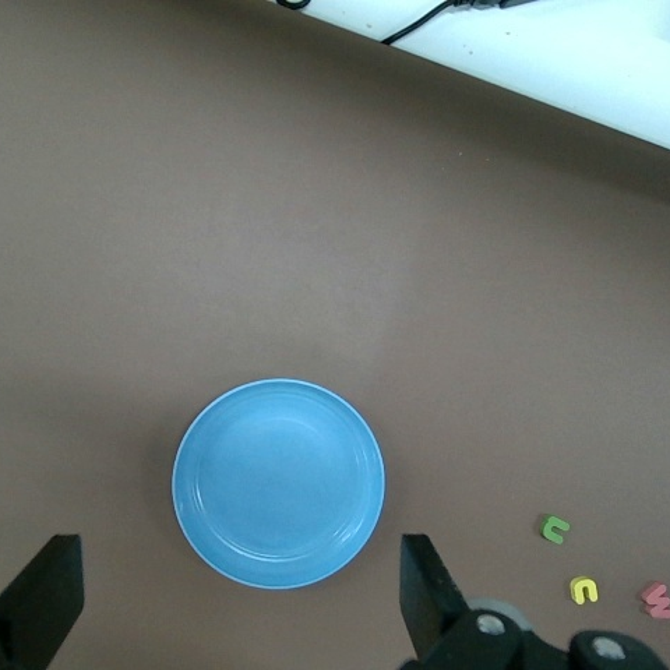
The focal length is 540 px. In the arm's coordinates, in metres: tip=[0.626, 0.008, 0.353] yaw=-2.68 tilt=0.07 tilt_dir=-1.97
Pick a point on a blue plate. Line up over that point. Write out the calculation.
Blue plate: at (278, 485)
Where the gripper would land: (247, 392)
Error right in the image ≈ 0.028 m
Error up in the image ≈ -0.092 m
Image right, in the arm's axes = (cos(yaw), sin(yaw)) = (cos(-2.68), sin(-2.68)) = (-0.895, -0.445)
Image up, in the arm's axes = (-sin(yaw), cos(yaw)) = (0.445, -0.895)
Move = error right × image right + error up × image up = 0.028 × (-0.895, -0.445) + (-0.092) × (0.445, -0.895) = (-0.066, 0.070) m
Goal = tip + move = (0.626, 0.008) + (-0.066, 0.070) = (0.560, 0.078) m
Length of the move = √((-0.066)² + 0.070²) = 0.096 m
Lined up before the move (within 0.02 m)? 0.096 ≥ 0.02, so no
